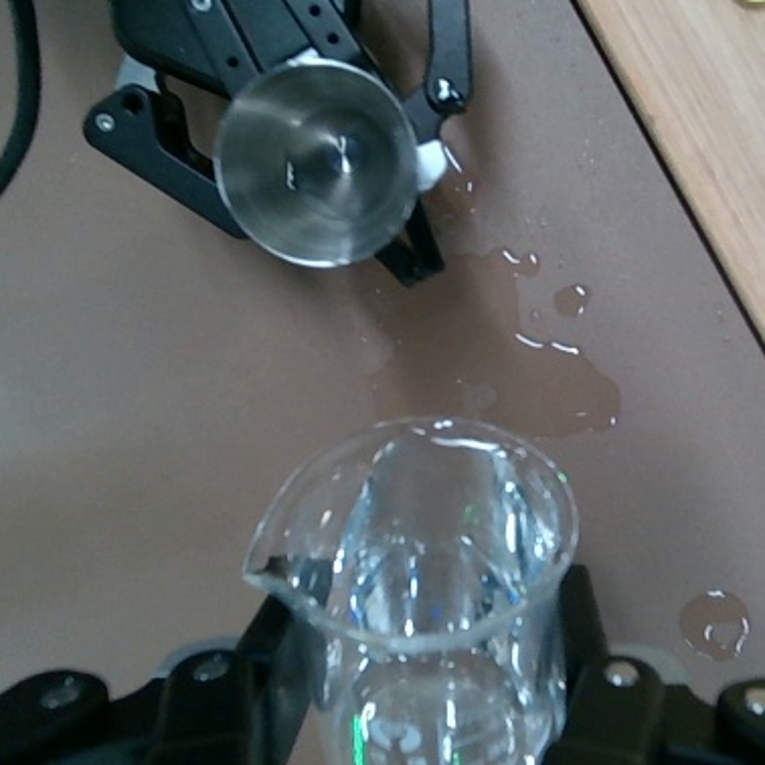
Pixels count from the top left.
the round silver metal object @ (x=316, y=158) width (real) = 4.2cm
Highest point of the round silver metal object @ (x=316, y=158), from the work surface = 15.0cm
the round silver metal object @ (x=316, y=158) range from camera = 17.1cm
